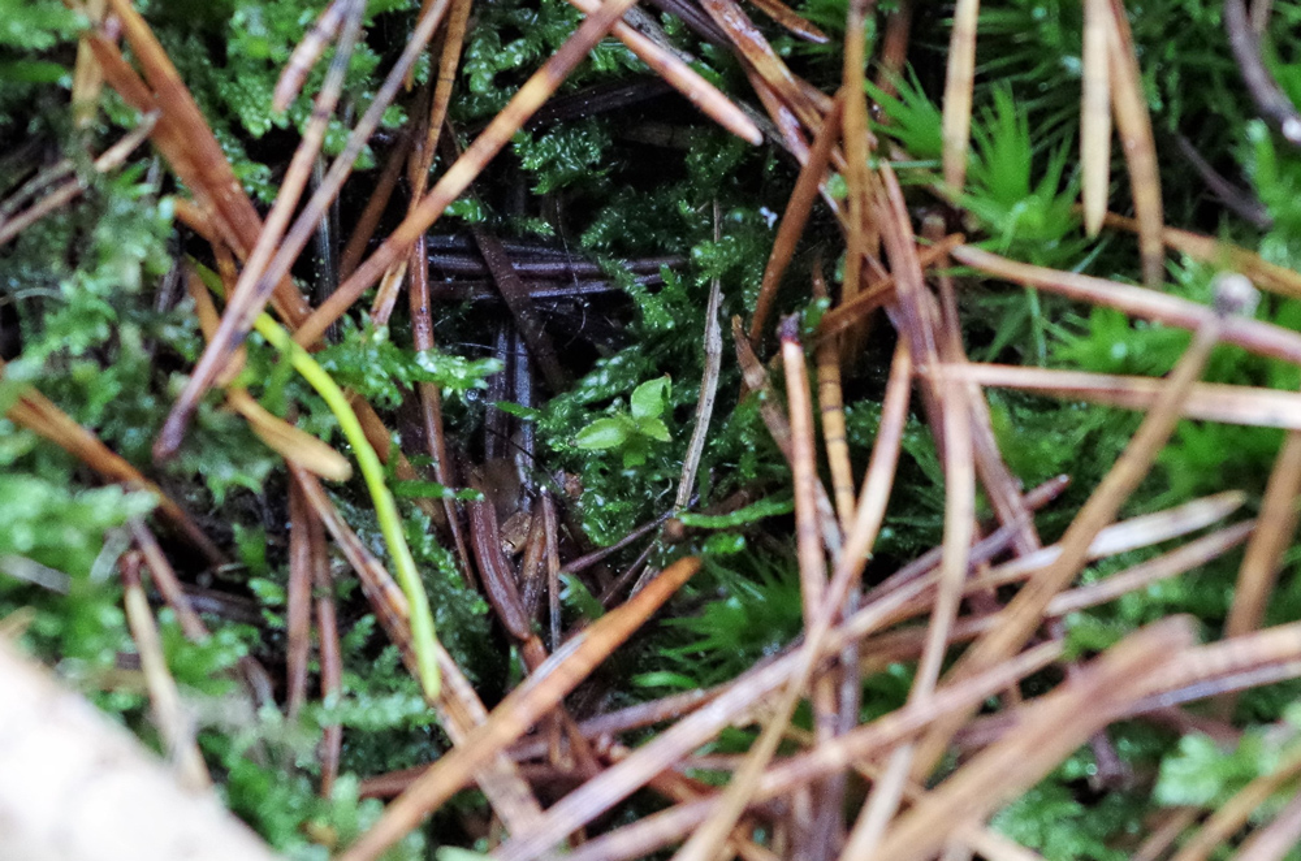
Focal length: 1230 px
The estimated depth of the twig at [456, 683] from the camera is 77 mm.
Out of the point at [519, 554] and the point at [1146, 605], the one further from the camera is the point at [519, 554].
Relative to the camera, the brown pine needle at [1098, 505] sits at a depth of 70 mm.
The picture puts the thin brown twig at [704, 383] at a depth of 92 mm.
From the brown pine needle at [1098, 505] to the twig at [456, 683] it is 40 mm.
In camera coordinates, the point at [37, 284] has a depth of 75 mm.
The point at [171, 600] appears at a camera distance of 73 mm.
